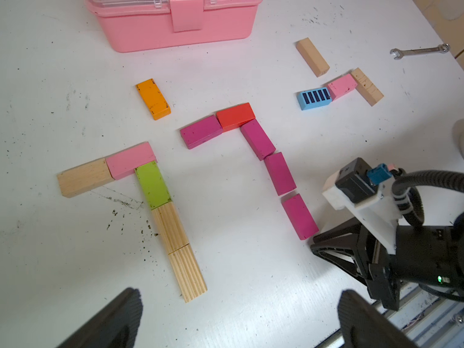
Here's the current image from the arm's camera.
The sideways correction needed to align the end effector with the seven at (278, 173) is 5.8 centimeters to the right.
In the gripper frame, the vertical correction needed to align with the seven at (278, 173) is 4.3 centimeters down.
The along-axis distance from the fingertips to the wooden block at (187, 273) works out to 11.9 centimeters.
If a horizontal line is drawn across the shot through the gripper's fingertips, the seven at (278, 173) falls above it.
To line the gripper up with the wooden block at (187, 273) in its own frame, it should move 6.7 centimeters to the left and 12.3 centimeters down.
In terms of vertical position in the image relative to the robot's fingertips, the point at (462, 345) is further down.
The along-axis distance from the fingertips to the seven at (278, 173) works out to 22.6 centimeters.
